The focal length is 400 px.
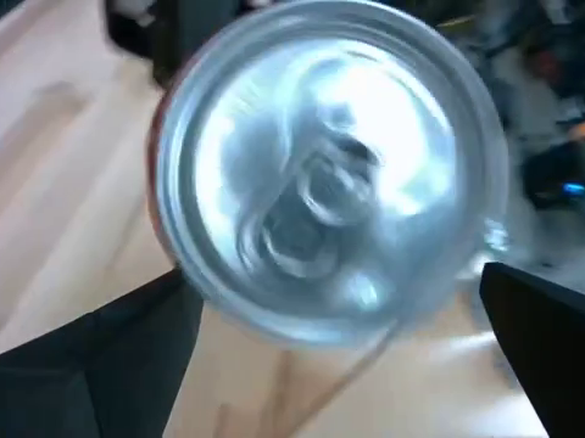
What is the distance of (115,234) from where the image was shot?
1.180 feet

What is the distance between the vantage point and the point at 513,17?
3579mm

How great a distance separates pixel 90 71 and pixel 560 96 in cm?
413.0

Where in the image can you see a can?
(324, 172)

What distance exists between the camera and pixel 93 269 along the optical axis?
0.338m

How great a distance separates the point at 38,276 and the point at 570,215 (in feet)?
12.493

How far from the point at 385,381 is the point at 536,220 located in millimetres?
3374

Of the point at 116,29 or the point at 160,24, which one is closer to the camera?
the point at 160,24

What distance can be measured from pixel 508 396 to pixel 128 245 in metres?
0.379

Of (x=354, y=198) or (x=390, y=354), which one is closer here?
(x=354, y=198)

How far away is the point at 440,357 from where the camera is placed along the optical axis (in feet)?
1.076

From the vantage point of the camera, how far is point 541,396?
0.082 meters

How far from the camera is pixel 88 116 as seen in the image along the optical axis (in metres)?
0.389

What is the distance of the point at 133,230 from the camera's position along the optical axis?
0.370 metres

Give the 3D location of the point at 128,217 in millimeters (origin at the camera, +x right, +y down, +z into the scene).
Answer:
(-150, -2, 373)

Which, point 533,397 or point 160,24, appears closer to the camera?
point 533,397

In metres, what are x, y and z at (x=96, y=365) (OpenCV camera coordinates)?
(-0.031, 0.023, 0.065)

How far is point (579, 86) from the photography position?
130.71 inches
